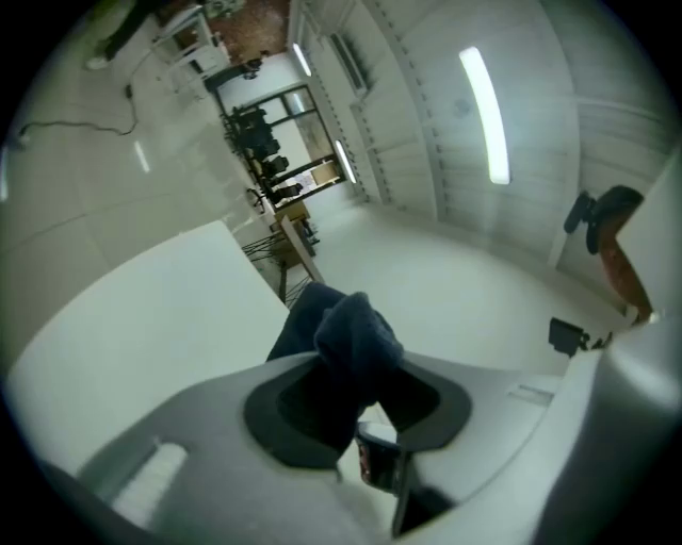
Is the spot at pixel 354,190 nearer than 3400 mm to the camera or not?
No.
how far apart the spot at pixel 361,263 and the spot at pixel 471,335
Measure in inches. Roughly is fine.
My estimate is 59 in.
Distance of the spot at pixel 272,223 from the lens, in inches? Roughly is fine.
Looks like 141 in.
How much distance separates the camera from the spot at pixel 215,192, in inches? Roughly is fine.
Roughly 65 in from the viewpoint.
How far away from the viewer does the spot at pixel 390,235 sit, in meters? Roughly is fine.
I'd estimate 2.46 m.
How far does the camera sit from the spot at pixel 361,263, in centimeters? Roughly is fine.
Maybe 213 cm.
